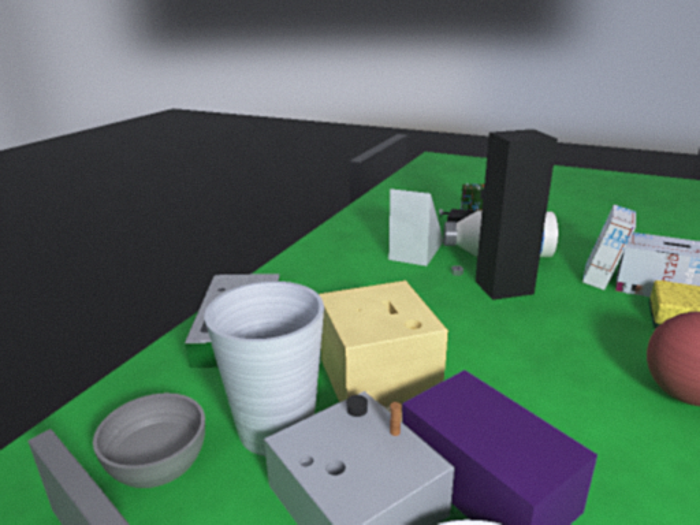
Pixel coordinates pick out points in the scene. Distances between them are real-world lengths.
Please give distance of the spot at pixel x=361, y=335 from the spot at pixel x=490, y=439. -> 5 inches
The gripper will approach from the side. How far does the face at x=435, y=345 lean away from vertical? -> 0°
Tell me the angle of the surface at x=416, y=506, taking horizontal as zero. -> 90°
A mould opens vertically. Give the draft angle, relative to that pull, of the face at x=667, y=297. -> 89°
